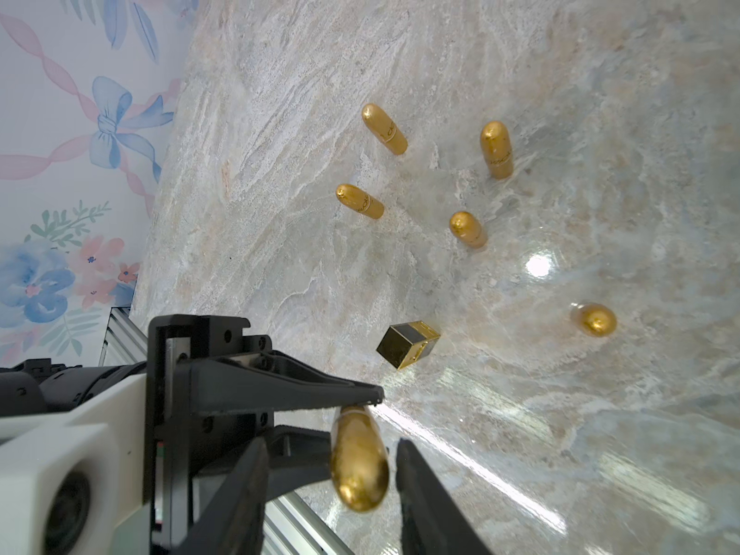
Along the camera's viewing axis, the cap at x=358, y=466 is 9.5 cm out.
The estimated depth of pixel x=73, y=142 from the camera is 46.8 cm.
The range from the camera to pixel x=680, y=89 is 23.7 cm.
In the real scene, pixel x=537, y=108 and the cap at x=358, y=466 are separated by 29.3 cm, point to point.
